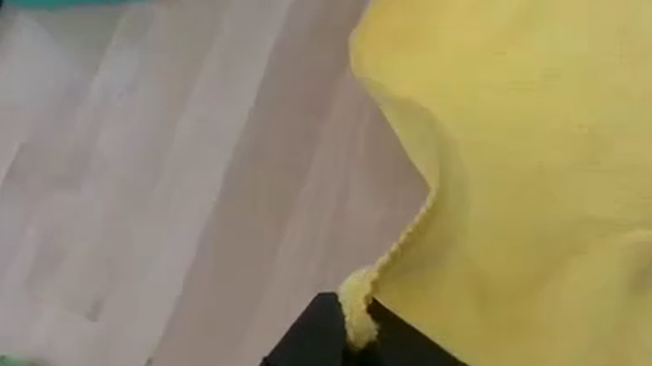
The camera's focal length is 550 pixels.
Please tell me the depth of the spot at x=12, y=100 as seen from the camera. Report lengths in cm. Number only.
40.3
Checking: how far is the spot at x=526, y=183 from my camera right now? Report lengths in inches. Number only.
8.4
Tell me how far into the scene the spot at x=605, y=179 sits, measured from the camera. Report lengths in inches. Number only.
7.9
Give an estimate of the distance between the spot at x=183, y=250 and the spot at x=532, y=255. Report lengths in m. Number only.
0.171
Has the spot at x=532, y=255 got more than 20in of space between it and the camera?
No
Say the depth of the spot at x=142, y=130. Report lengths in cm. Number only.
33.0
